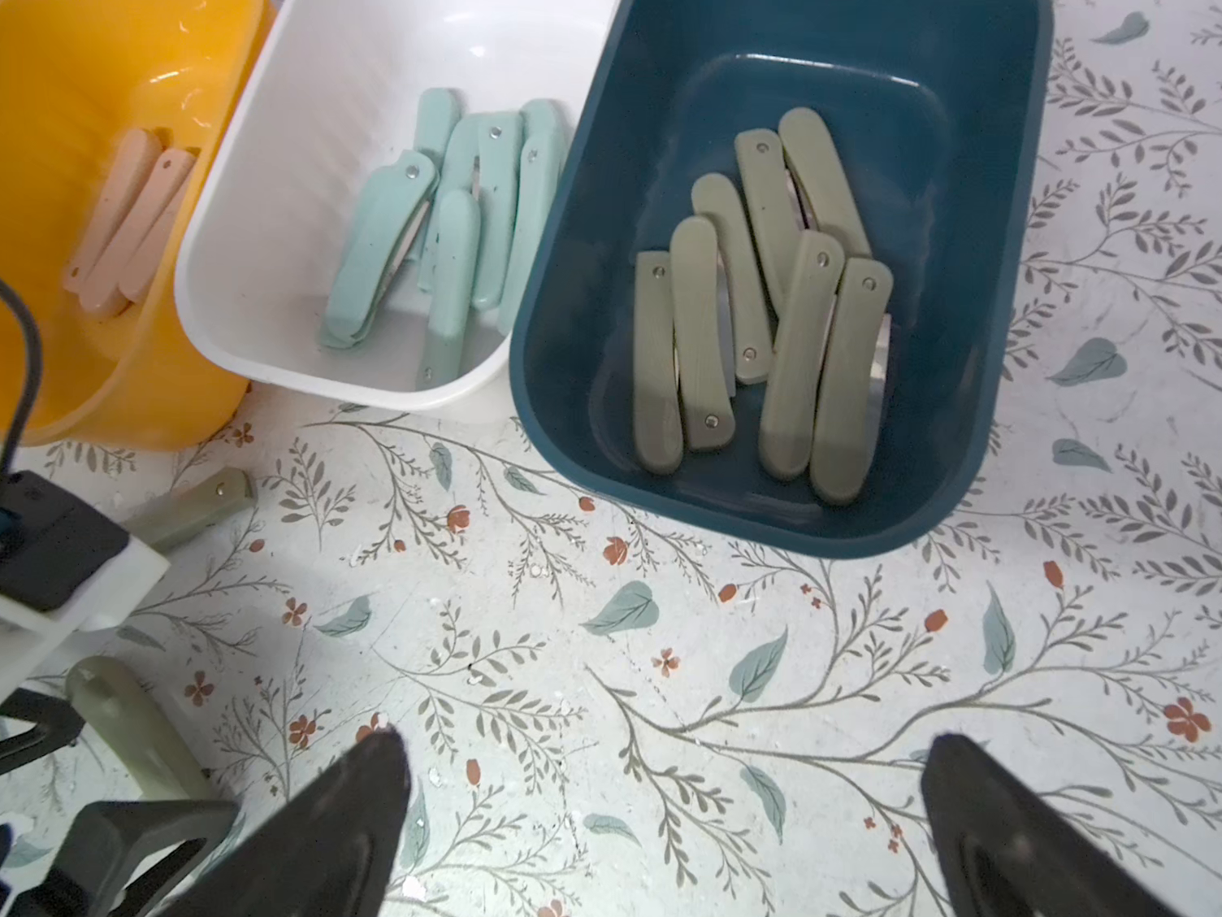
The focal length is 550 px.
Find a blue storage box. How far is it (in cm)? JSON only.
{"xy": [914, 58], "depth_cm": 26.2}
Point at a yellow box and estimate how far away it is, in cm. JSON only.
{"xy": [91, 58], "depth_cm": 31.0}
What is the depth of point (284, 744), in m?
0.25
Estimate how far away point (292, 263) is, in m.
0.27
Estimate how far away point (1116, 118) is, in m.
0.26
